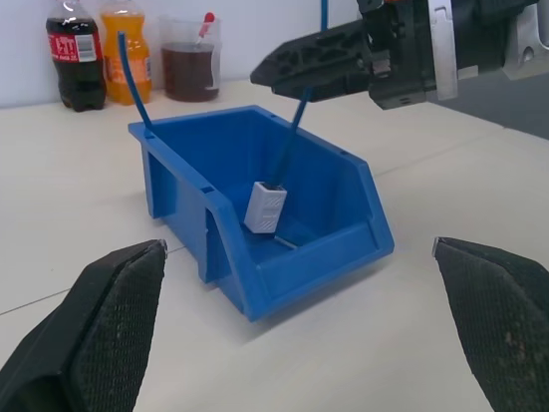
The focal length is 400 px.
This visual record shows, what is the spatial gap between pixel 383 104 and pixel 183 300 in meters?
0.190

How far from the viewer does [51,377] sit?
0.055 metres

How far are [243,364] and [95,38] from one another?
0.533 meters

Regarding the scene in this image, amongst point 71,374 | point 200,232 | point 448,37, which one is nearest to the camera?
point 71,374

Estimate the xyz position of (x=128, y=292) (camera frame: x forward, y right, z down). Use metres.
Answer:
(0.075, -0.028, 0.017)

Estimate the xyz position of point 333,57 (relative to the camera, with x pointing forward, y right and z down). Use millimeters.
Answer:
(218, 32, -82)

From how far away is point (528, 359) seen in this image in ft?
0.218

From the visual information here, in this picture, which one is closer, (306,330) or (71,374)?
(71,374)

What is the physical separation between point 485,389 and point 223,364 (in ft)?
0.614

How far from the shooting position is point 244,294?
0.239 m

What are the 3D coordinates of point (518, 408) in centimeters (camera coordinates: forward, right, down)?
(6.9, 4.3, 3.6)

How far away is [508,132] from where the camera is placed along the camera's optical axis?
2.199 ft

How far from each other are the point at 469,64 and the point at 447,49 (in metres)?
0.019

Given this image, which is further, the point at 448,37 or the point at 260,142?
the point at 260,142

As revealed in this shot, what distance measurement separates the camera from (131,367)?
7.6cm

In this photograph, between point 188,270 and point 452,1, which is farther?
point 188,270

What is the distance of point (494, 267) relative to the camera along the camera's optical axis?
0.252 feet

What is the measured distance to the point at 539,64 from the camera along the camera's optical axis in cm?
19.5

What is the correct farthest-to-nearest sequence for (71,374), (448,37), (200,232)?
(200,232)
(448,37)
(71,374)

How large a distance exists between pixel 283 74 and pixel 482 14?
107 mm

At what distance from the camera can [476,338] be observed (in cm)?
8.3

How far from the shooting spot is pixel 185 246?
327mm

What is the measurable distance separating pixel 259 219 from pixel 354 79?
0.146m
